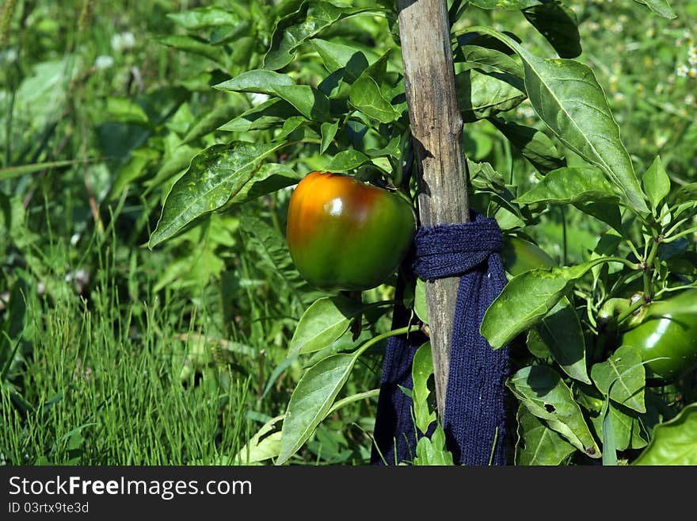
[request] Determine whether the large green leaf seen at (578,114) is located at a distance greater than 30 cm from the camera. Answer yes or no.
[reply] Yes
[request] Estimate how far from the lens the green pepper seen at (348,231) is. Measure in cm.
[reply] 74.4
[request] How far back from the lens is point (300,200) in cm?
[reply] 76.2
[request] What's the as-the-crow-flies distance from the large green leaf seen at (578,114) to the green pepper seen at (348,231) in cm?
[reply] 15.3
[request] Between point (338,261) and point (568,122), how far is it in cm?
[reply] 16.1
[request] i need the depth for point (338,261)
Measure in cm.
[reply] 75.4
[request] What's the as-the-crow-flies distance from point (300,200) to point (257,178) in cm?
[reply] 4.4
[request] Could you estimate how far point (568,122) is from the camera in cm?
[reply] 71.9
